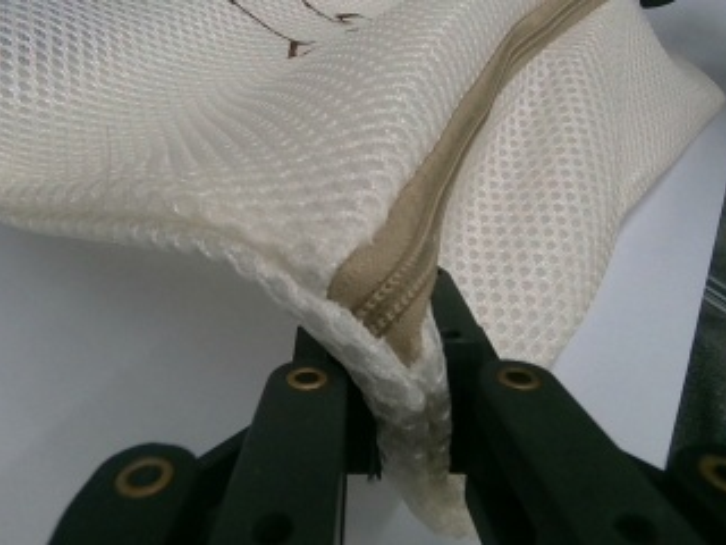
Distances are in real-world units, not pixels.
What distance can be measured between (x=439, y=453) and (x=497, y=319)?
5.9cm

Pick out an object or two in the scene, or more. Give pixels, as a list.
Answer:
- mesh (193,137)

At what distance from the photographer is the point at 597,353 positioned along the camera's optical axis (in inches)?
7.21

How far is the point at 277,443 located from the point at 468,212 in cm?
11.9

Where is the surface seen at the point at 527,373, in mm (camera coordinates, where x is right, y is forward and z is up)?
(25, 75, -15)

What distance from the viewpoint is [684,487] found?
5.9 centimetres

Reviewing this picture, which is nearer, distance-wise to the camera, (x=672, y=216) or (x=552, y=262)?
(x=552, y=262)

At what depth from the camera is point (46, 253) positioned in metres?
0.181

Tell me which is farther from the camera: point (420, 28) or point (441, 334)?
point (420, 28)

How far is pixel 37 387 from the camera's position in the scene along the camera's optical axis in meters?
0.153

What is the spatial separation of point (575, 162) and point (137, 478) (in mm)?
172

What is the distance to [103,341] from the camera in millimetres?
161

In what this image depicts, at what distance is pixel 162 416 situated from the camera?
14.8 cm

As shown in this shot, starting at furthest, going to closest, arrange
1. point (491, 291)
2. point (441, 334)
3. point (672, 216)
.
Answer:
point (672, 216) > point (491, 291) > point (441, 334)

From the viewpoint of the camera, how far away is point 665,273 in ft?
0.668

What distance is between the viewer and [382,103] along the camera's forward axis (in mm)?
124

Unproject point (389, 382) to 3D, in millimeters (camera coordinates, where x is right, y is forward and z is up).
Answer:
(4, 78, -17)
